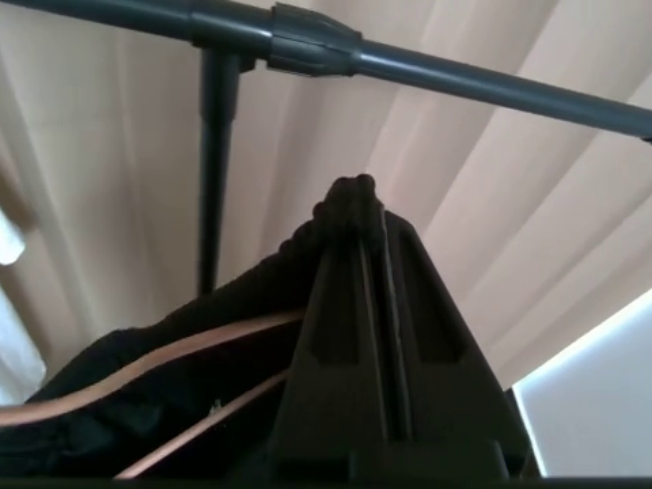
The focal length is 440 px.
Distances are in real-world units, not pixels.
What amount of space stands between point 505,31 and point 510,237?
0.422 meters

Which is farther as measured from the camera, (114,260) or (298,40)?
(114,260)

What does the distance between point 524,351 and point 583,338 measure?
0.508 ft

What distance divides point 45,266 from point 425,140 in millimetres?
701

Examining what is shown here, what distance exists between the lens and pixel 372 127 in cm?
60.5

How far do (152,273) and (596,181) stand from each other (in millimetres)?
819

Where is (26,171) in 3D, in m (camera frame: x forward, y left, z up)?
(0.618, 0.424, 0.103)

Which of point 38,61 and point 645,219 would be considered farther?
point 645,219

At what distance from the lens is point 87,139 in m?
0.580

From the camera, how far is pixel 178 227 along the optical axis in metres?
0.752

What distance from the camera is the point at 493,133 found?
621mm

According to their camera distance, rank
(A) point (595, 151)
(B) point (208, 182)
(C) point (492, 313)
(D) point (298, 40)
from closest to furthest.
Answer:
(D) point (298, 40) → (B) point (208, 182) → (A) point (595, 151) → (C) point (492, 313)

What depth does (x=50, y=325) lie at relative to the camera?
3.091 feet

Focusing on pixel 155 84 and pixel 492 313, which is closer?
pixel 155 84

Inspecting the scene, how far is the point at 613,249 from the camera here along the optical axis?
869mm

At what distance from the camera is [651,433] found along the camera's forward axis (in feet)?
3.234

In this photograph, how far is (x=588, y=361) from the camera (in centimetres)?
114.2

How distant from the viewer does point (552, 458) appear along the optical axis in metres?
1.231

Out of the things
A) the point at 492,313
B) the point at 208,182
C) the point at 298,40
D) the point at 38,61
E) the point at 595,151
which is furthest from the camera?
the point at 492,313

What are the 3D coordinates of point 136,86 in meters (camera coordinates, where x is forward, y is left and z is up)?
(0.521, 0.227, 0.189)

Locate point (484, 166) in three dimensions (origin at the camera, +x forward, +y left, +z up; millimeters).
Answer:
(676, -248, 122)

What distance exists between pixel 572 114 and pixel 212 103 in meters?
0.222

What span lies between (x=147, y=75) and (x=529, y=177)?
0.577 m
